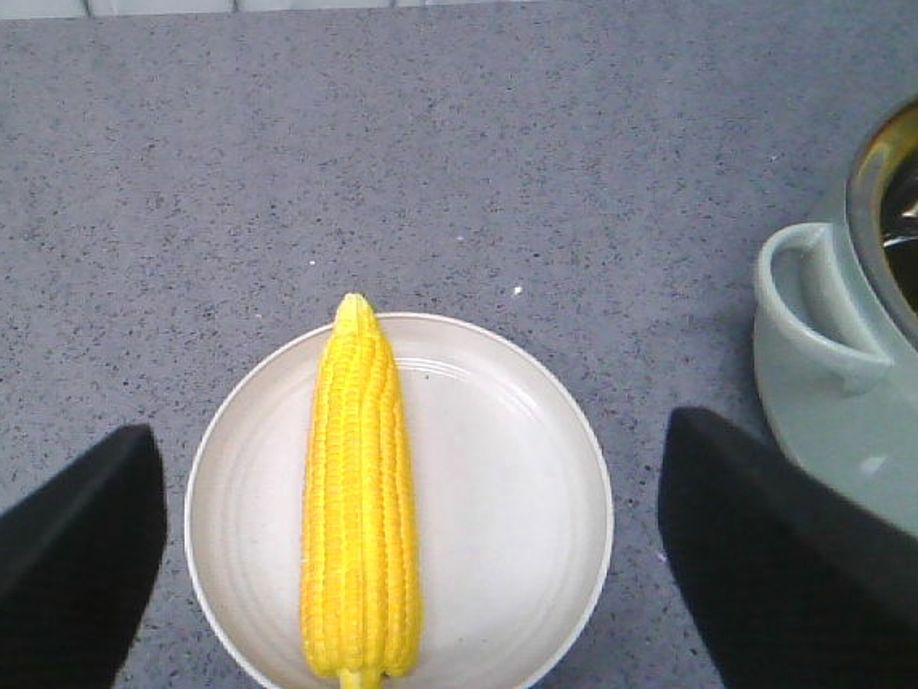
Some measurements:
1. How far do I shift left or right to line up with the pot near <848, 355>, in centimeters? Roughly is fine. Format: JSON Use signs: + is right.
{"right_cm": 17}
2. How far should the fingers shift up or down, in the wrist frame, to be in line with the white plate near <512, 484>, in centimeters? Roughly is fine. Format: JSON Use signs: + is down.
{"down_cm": 17}
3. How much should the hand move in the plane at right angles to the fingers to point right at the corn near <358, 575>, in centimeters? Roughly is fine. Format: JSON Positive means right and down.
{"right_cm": -2, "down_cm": 16}
